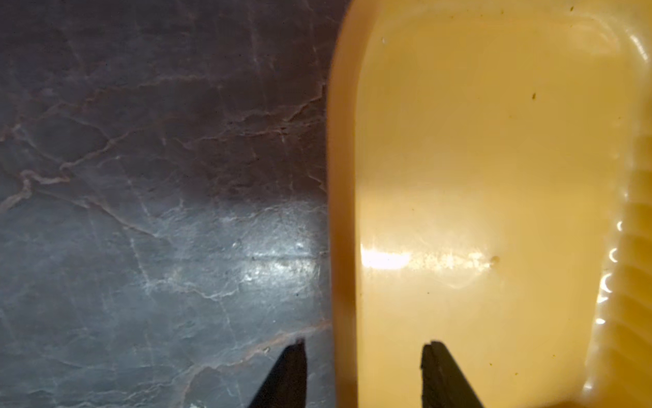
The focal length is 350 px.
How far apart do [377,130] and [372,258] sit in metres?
0.051

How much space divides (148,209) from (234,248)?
3.4 cm

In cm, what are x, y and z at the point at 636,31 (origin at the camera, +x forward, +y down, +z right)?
(12.6, -6.8, 13.1)

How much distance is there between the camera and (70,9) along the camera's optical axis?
115mm

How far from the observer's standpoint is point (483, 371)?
180 millimetres

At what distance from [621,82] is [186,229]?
0.193m

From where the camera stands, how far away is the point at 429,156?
139 mm

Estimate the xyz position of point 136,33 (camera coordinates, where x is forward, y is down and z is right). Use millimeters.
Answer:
(119, -54, -63)

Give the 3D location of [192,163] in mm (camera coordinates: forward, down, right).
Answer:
(135, -15, -49)

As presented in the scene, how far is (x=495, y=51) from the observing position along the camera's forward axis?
12.8 centimetres

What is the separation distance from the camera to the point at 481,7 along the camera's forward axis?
121mm

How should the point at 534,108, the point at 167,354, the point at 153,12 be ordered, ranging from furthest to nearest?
the point at 167,354 > the point at 534,108 > the point at 153,12

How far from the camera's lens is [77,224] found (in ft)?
0.455

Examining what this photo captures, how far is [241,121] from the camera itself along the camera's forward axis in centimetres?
13.1

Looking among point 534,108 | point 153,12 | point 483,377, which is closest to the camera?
point 153,12

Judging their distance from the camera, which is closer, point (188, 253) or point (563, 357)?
point (188, 253)

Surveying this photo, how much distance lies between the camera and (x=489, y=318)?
17.0cm

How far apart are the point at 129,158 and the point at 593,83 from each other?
0.189m

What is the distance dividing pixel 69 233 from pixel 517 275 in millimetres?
188

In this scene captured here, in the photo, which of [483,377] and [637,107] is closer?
[637,107]

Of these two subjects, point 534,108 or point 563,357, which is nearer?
point 534,108

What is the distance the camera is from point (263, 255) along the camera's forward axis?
0.492ft

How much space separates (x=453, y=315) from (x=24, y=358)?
17.6 centimetres
